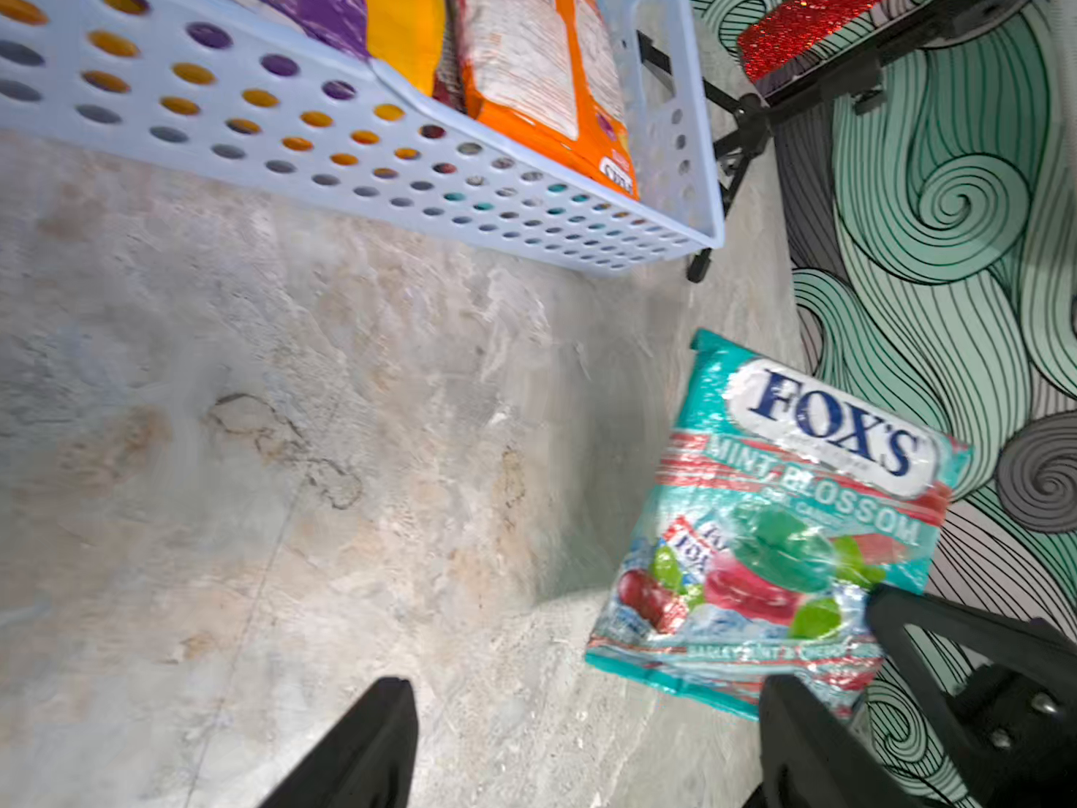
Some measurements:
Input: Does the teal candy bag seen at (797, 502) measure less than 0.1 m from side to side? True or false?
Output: false
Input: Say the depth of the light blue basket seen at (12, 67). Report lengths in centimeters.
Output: 11.2 cm.
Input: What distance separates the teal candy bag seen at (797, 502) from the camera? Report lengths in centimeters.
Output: I'd estimate 22.4 cm.
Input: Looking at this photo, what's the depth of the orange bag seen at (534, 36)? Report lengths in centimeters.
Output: 23.0 cm from the camera.
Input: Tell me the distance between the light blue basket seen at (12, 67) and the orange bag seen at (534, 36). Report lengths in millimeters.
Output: They're about 184 mm apart.
